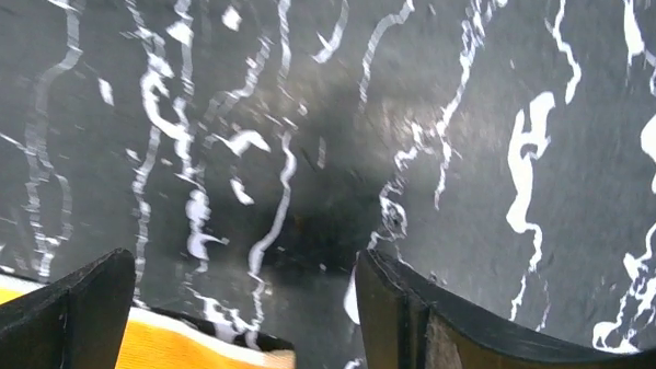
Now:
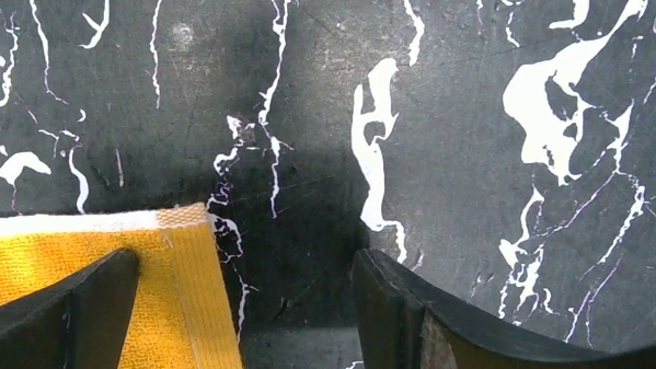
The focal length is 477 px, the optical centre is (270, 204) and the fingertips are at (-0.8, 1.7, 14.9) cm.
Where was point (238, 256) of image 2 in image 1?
[401, 237]
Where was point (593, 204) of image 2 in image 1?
out of view
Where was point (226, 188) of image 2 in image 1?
[402, 181]
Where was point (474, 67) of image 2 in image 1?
[619, 108]
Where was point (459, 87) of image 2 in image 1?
[604, 122]
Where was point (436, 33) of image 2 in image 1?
[590, 79]
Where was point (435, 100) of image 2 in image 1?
[582, 131]
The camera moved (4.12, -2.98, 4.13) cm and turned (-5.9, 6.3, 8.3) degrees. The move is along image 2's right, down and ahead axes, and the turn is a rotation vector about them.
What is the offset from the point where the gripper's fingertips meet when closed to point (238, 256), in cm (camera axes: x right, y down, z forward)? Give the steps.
Match in image 1: (401, 237)
Lens distortion: small
With the camera's turn undone = (401, 237) rotated by (5.9, -6.3, -8.3) degrees = (346, 173)
Shift in x = 346 - 238 = 108 px
Pixels from centre = 346 - 270 = 76 px
Depth = (focal length * move right - pixels from centre * move ahead) / shift = (477 * 4.12 - 76 * 4.13) / 108 = (1965.24 - 313.88) / 108 = 1651.36 / 108 = 15.3 cm
Right of the camera = (x - centre x) * depth / focal length = (238 - 270) * 15.3 / 477 = -1.0 cm
Down from the camera = (y - centre y) * depth / focal length = (256 - 204) * 15.3 / 477 = 1.7 cm
Offset = (right, down, depth) - fingertips = (-1.0, 1.7, 15.3) - (-0.8, 1.7, 14.9) = (-0.2, 0.0, 0.4) cm
Is that point where the fingertips would close? yes
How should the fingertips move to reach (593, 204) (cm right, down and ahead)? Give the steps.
Match in image 1: out of view, so can't triangulate
Estimated depth ≈ 15.0 cm
Right of the camera = (x - centre x) * depth / focal length = (593 - 270) * 15.0 / 477 = 10.2 cm
Down from the camera = (y - centre y) * depth / focal length = (204 - 204) * 15.0 / 477 = 0.0 cm
Offset = (right, down, depth) - fingertips = (10.2, 0.0, 15.0) - (-0.8, 1.7, 14.9) = (11.0, -1.7, 0.1) cm
Is that point where the fingertips would close? no
